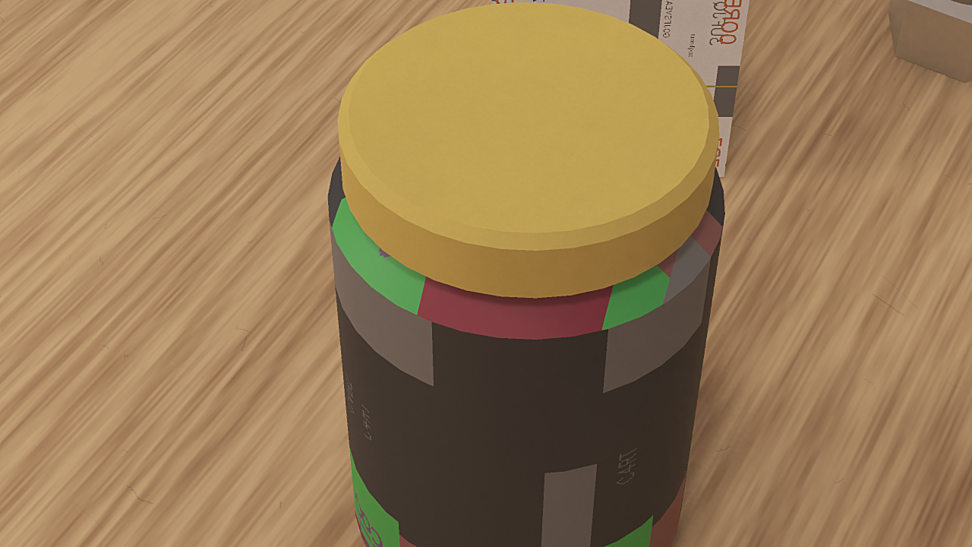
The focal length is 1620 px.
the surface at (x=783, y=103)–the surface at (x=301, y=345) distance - 6 in.
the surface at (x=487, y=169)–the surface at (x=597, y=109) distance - 1 in.
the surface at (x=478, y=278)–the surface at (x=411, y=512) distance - 3 in.
